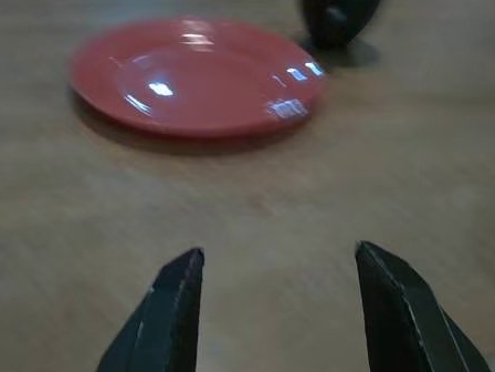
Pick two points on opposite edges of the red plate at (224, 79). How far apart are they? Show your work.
Physical span: about 20.6 cm
Edge pixels: (72, 67), (320, 88)
Span in pixels = sqrt((320 - 72)^2 + (88 - 67)^2) = 249 px
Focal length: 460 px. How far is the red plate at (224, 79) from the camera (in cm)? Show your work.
Distance = focal length * physical span / span in pixels = 460 * 20.6 / 249 = 38.1 cm
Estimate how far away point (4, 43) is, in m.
0.438
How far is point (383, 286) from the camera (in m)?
0.088
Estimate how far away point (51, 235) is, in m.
0.246
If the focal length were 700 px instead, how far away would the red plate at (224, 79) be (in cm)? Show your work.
Distance = focal length * physical span / span in pixels = 700 * 20.6 / 249 = 57.9 cm
